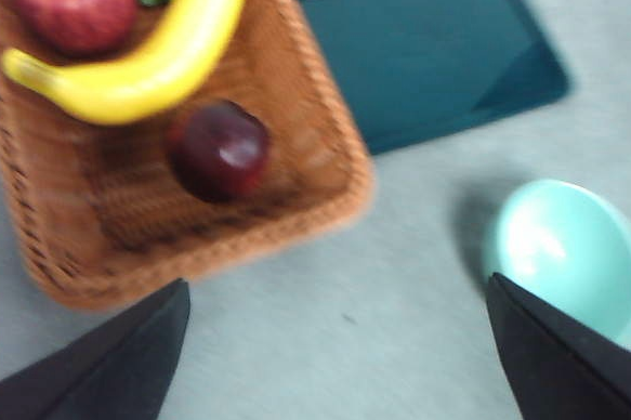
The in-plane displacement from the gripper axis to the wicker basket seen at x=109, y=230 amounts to 14.3 centimetres to the left and 6.9 centimetres down.
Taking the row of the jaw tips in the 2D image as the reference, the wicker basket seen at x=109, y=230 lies above it.
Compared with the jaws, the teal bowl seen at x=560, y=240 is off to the right.
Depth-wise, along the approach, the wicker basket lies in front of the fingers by 16.7 centimetres.
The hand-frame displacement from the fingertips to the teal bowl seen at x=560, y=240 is 18.2 centimetres to the right, 12.7 centimetres down and 25.9 centimetres forward.
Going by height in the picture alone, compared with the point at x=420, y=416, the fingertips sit higher.
